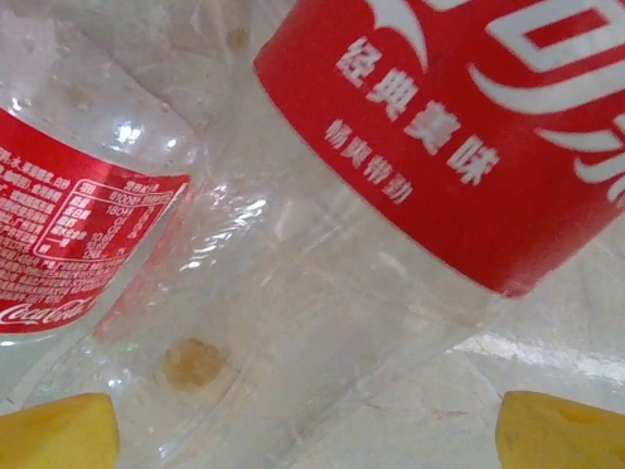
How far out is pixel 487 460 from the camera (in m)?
0.148

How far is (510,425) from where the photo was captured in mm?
89

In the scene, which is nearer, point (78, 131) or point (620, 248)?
point (78, 131)

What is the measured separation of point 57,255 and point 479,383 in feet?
0.371

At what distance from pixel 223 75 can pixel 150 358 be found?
0.298ft

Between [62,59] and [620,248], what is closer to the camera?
[62,59]

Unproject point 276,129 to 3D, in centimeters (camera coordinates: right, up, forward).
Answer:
(-0.9, 2.6, 12.4)

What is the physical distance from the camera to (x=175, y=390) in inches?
6.25

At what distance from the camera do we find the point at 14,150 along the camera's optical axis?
0.076 metres

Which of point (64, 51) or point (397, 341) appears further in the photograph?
point (397, 341)

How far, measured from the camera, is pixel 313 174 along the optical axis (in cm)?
12.6

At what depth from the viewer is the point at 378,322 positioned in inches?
5.43

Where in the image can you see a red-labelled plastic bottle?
[499, 104]

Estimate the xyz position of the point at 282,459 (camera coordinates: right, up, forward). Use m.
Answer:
(-0.010, -0.074, 0.162)

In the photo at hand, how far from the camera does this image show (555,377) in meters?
0.135

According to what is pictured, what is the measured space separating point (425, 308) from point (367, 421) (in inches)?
1.68

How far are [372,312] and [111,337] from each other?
0.083 meters

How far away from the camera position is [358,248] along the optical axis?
5.18 inches
